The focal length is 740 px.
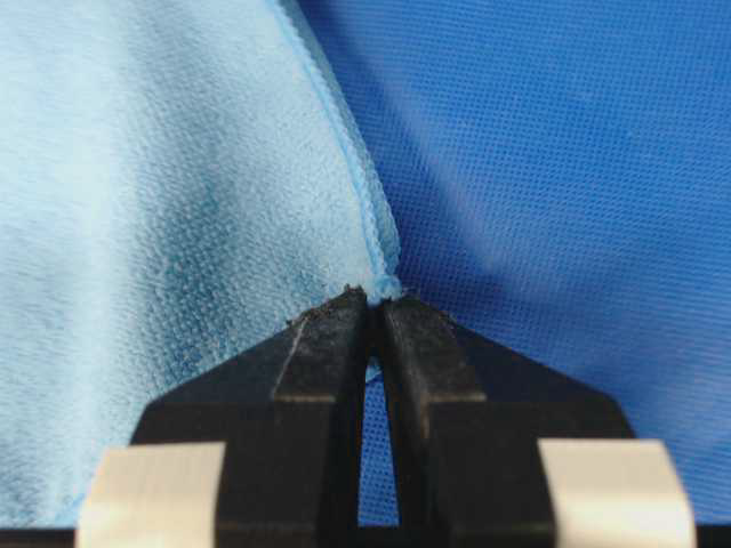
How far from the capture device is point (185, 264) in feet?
0.555

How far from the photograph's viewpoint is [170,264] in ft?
0.555

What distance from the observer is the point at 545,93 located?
0.538ft

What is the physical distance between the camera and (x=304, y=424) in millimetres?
81

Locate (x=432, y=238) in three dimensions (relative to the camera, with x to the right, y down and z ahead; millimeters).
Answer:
(16, -10, 164)

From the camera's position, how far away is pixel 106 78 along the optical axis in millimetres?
173

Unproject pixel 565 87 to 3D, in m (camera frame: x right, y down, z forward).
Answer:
(0.045, -0.043, 0.163)

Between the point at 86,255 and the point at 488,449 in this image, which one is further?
the point at 86,255

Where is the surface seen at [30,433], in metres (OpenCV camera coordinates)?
(-0.076, 0.034, 0.171)

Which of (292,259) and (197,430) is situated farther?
(292,259)

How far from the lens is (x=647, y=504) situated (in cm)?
7.1

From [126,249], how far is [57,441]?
0.047 meters

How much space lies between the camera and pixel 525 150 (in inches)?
6.46

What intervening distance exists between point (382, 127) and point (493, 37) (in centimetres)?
3.2

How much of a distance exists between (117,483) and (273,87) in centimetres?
11.9

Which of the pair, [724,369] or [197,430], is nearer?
[197,430]

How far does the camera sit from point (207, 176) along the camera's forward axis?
6.72 inches

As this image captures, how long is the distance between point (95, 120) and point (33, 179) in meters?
0.020

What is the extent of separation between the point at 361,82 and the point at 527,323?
2.57 inches

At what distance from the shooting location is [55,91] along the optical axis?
0.174 m

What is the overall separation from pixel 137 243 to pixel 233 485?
109 millimetres
